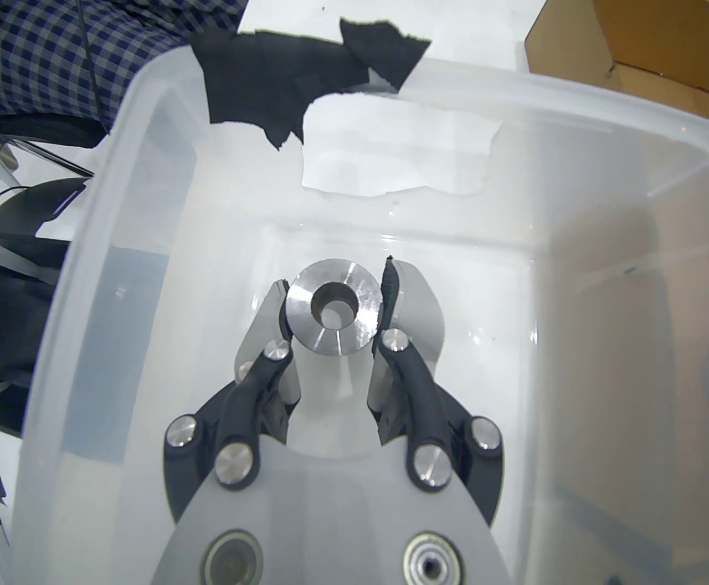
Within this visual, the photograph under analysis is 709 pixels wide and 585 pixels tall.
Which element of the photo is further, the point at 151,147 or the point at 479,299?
the point at 479,299

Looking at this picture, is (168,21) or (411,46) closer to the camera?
(411,46)

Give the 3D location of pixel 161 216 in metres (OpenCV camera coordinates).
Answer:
(-0.060, -0.021, 0.087)

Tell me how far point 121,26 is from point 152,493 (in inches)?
19.73

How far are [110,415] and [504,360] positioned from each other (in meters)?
0.177

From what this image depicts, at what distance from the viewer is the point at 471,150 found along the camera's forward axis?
0.306 feet

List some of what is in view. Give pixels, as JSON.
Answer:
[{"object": "metal ring", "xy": [358, 320]}, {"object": "clear bin", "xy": [555, 95]}]

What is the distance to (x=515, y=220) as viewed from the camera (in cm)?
13.6

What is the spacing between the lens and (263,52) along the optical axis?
7.1 centimetres

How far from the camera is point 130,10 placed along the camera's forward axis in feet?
1.081

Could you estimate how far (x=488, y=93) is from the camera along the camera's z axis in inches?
2.87

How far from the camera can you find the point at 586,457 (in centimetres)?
10.8

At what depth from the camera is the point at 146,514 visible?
13.4 cm

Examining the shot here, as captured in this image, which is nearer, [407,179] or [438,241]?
[407,179]

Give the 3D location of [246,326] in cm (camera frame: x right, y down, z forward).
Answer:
(-5.7, 2.6, 15.6)

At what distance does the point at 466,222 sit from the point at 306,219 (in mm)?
93

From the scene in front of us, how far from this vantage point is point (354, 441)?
0.467 feet
